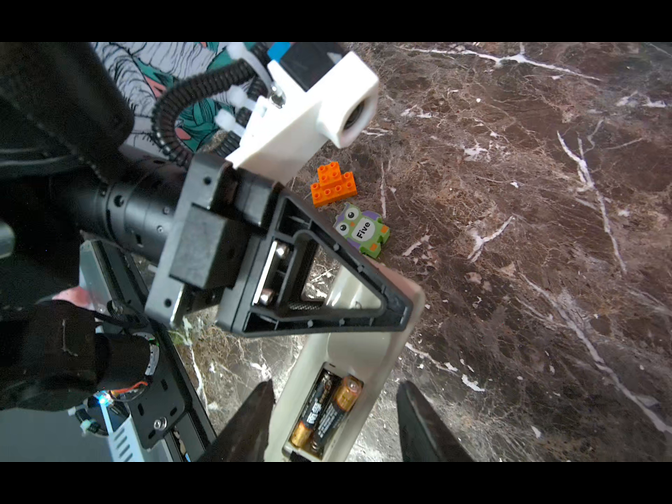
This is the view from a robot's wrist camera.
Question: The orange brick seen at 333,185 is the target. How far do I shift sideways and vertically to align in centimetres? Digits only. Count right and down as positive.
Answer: 0.3, -2.5

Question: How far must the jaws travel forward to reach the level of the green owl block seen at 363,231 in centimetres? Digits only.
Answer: 21.5

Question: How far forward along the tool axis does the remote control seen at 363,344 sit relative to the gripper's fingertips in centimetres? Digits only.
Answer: 3.0

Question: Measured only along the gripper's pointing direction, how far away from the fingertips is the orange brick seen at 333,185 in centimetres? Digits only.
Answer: 27.9

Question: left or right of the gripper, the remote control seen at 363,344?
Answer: right

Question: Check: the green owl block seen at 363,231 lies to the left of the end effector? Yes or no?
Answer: no

